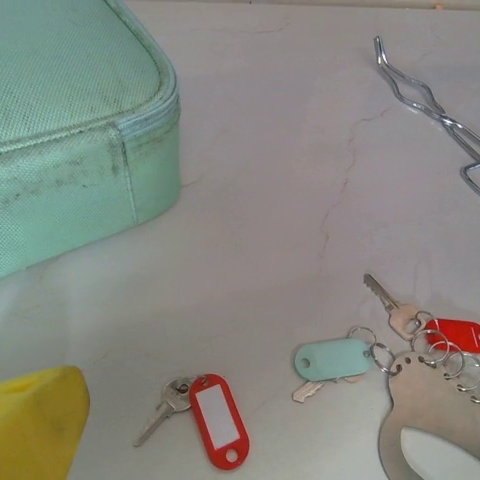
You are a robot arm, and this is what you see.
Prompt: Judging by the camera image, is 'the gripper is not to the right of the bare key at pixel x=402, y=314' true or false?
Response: true

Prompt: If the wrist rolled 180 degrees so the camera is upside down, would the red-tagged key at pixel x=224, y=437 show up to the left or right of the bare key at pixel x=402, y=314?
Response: right

